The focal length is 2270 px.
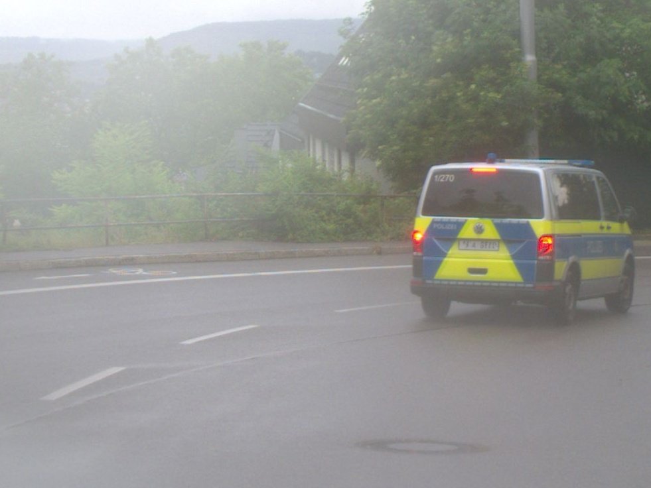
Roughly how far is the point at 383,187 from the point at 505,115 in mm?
7007

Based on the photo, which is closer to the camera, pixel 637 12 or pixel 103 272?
pixel 103 272

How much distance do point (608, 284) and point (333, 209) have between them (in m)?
14.8

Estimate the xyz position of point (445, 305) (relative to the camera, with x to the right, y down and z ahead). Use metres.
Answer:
(1.43, 0.74, 27.21)

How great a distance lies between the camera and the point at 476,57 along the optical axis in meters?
47.0

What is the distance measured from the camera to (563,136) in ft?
157

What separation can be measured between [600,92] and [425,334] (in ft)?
72.0

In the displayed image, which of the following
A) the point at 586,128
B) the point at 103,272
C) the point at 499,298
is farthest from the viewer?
the point at 586,128

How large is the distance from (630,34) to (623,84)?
1.64 meters

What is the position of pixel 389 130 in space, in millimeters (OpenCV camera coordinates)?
(1345, -2360, 47709)

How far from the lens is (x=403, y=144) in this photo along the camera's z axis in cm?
4735

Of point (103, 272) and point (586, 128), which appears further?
point (586, 128)

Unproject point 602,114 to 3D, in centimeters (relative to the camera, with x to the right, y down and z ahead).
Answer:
(573, -266, 4734)

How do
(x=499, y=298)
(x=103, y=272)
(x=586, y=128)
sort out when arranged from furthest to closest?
(x=586, y=128)
(x=103, y=272)
(x=499, y=298)

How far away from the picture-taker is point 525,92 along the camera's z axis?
4710cm

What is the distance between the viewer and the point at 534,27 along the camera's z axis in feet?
157

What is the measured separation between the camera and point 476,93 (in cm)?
4706

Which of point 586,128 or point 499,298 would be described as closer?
point 499,298

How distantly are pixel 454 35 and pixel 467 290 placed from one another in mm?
22695

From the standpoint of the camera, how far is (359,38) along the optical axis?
5095 cm

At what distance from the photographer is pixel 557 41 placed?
156ft

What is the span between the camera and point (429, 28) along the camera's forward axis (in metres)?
49.6

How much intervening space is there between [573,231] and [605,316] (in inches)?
184
